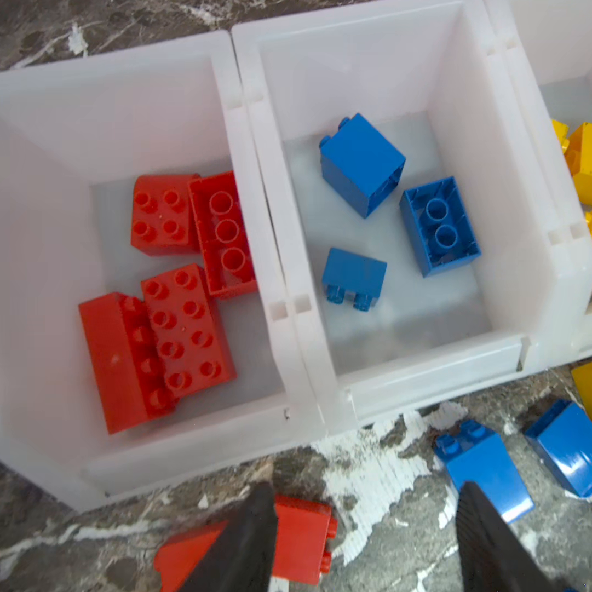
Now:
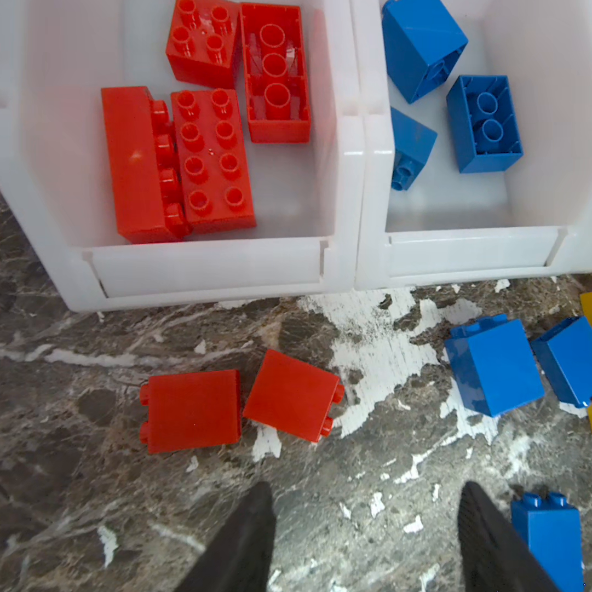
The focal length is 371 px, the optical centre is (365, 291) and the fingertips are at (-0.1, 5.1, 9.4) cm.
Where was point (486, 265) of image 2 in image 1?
[455, 384]
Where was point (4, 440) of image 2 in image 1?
out of view
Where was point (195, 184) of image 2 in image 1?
[172, 365]
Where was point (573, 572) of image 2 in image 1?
out of view
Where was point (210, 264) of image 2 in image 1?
[189, 453]
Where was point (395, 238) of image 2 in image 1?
[353, 389]
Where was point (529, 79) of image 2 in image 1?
[475, 177]
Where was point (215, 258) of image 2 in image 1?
[192, 446]
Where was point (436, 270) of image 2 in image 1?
[405, 401]
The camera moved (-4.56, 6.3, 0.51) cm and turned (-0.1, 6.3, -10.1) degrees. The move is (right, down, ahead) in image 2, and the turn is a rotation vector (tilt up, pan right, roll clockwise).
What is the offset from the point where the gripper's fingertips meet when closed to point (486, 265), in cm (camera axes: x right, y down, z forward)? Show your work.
In image 1: (455, 384)
Lens distortion: small
Corrected for the turn = (455, 384) rotated by (0.1, -6.3, 10.1) degrees = (396, 392)
Disparity in y = 392 - 265 = 127 px
Pixels from centre = 392 - 291 = 101 px
Depth = (focal length * move down - pixels from centre * move ahead) / disparity = (371 * 6.3 - 101 * 0.51) / 127 = (2337.3 - 51.51) / 127 = 2285.79 / 127 = 18.0 cm
Right of the camera = (x - centre x) * depth / focal length = (486 - 365) * 18.0 / 371 = 5.9 cm
Down from the camera = (y - centre y) * depth / focal length = (265 - 291) * 18.0 / 371 = -1.3 cm
From the fingertips = (right, down, depth) - fingertips = (5.9, -1.3, 18.0) - (-0.1, 5.1, 9.4) = (6.0, -6.4, 8.6) cm
Between the fingers? no
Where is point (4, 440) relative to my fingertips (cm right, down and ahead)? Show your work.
In image 1: out of view, so can't triangulate
Depth: about 16.7 cm
Right of the camera: about -16.3 cm
Down from the camera: about 6.3 cm
From the fingertips = (right, down, depth) - fingertips = (-16.3, 6.3, 16.7) - (-0.1, 5.1, 9.4) = (-16.2, 1.2, 7.3) cm
Between the fingers? no
